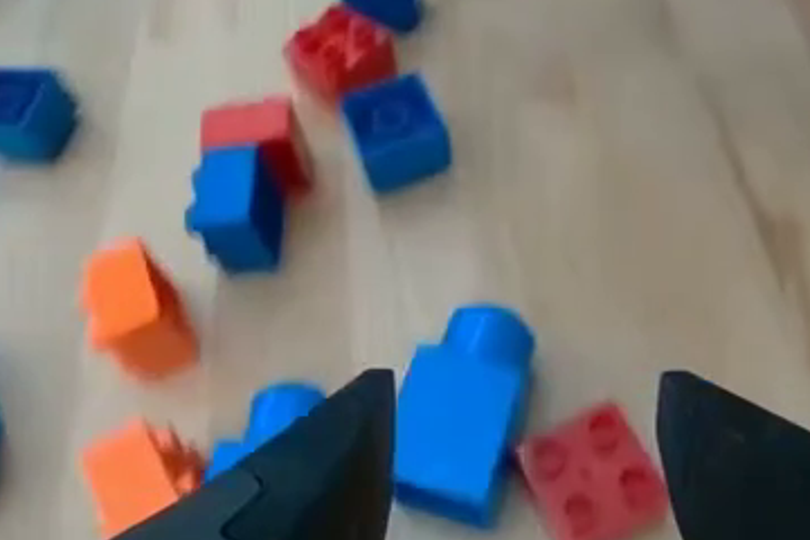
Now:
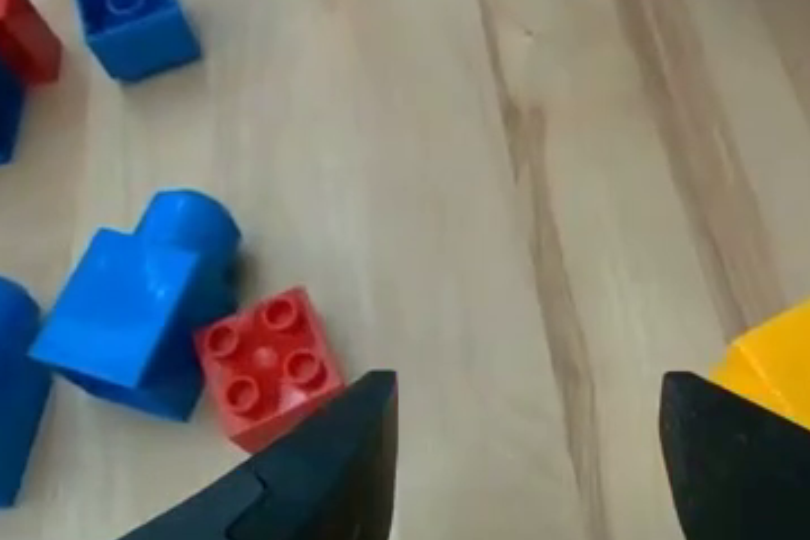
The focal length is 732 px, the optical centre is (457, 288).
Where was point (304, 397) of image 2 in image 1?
[636, 515]
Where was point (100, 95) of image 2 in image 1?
[355, 204]
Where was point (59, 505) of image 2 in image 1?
out of view
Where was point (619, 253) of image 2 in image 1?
out of view
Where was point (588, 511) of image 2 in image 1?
out of view
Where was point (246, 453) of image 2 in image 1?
out of view
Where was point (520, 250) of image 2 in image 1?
[800, 364]
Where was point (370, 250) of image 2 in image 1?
[649, 362]
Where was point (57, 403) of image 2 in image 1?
hidden
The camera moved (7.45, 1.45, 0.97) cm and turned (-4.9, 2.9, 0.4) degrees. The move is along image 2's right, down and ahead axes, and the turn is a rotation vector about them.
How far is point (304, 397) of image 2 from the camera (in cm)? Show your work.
In image 1: (636, 515)
Lens distortion: small
With the camera's turn undone = (636, 515) rotated by (4.9, -2.9, -0.4) degrees = (595, 445)
Shift in x = 595 - 304 = 291 px
Pixels from centre = 595 - 457 = 138 px
Depth = (focal length * move right - pixels from centre * move ahead) / shift = (732 * 7.45 - 138 * 0.97) / 291 = (5453.4 - 133.86) / 291 = 5319.54 / 291 = 18.3 cm
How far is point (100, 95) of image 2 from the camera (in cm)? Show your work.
In image 1: (355, 204)
Lens distortion: small
With the camera's turn undone = (355, 204) rotated by (4.9, -2.9, -0.4) degrees = (314, 140)
Shift in x = 314 - 100 = 214 px
Pixels from centre = 314 - 457 = -143 px
Depth = (focal length * move right - pixels from centre * move ahead) / shift = (732 * 7.45 - (-143) * 0.97) / 214 = (5453.4 - (-138.71)) / 214 = 5592.11 / 214 = 26.1 cm
